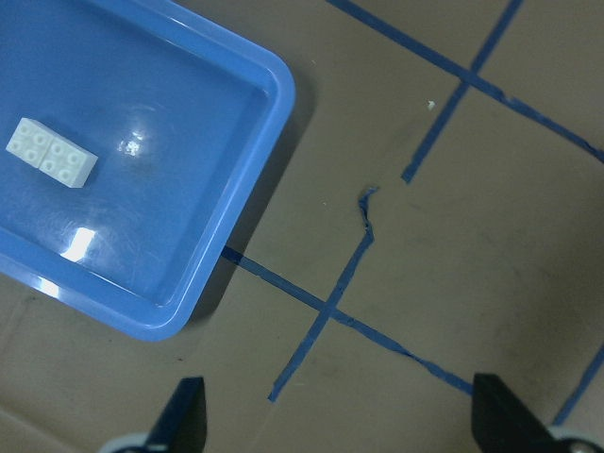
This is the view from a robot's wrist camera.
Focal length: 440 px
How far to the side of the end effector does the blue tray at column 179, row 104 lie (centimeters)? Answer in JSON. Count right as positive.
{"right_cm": -12.2}

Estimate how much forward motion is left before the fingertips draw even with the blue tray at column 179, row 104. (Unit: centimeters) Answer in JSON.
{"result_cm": 23.8}

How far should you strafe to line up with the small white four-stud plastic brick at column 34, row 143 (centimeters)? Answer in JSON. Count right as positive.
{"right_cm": -24.3}

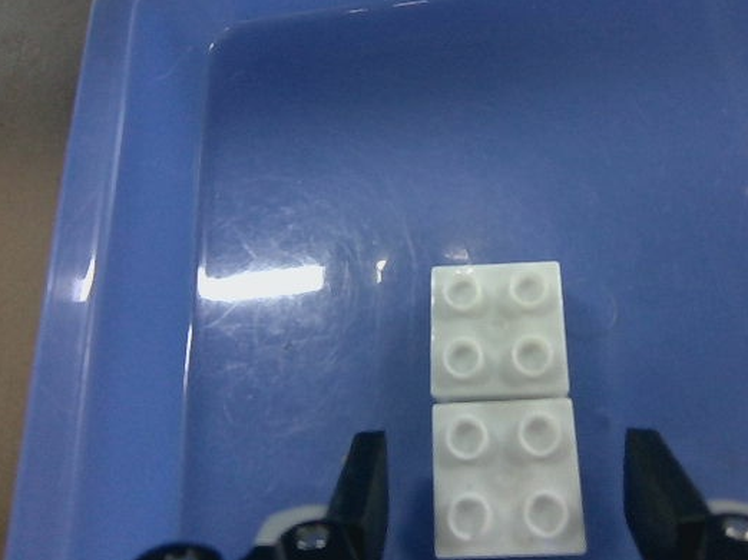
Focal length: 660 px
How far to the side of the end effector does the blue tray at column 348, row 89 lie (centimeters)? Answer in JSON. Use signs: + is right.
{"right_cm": -4.7}

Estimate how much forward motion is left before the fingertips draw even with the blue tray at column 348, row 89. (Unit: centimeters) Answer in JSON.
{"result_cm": 6.5}

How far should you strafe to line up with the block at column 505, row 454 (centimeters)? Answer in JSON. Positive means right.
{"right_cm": -0.1}

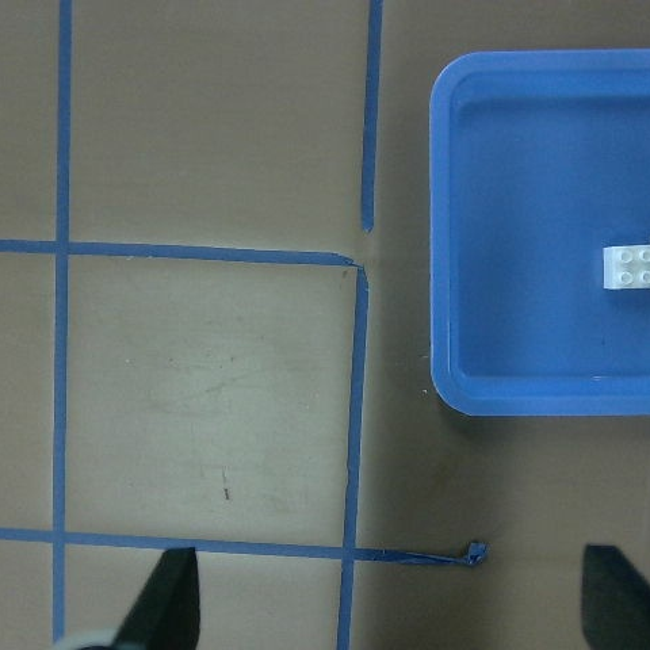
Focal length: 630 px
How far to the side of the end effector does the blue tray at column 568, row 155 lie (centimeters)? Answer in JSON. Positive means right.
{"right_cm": 15.9}

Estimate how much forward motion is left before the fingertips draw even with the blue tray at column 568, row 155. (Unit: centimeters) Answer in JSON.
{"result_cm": 33.8}

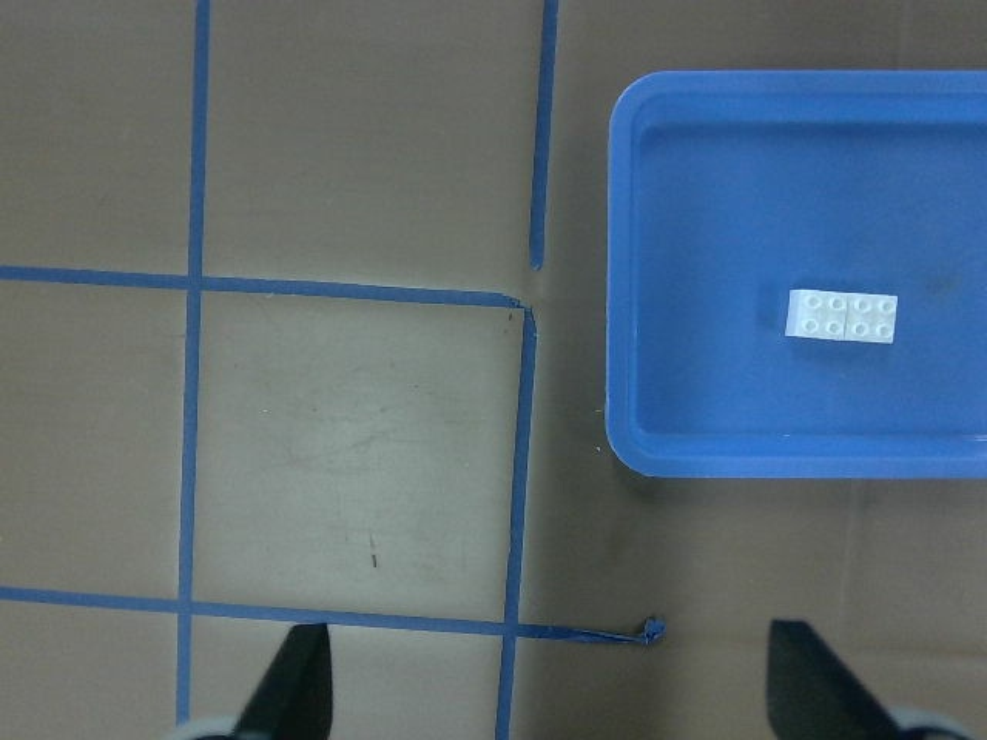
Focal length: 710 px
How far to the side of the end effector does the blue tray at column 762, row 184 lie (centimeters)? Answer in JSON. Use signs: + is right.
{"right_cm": 17.0}

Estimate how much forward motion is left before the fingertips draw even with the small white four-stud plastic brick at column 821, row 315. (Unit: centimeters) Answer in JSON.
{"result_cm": 32.6}

